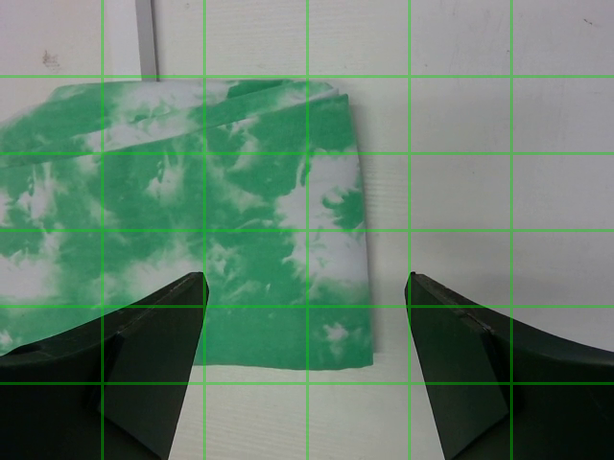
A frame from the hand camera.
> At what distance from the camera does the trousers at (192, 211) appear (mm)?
about 277 mm
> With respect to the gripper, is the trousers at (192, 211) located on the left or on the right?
left
